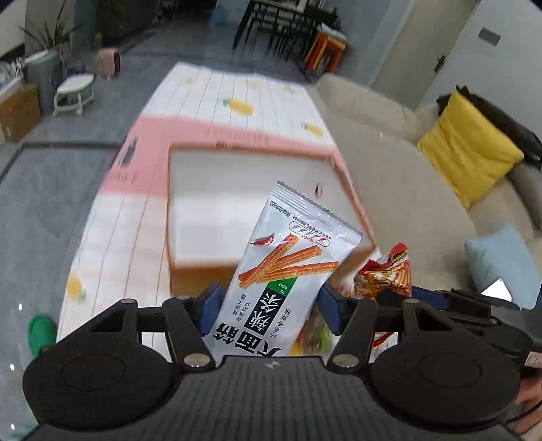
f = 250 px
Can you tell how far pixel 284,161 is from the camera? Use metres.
The depth is 0.453 meters.
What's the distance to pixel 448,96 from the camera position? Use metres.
The camera is 0.919 meters from pixel 448,96.
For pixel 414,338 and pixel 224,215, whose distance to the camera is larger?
Pixel 224,215 is the more distant one.
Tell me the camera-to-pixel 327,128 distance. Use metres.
Maybe 0.807 meters.
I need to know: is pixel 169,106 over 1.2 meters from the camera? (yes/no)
No.
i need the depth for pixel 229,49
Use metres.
Its depth is about 2.512 meters.
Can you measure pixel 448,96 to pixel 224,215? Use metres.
Best guess: 1.255 meters.
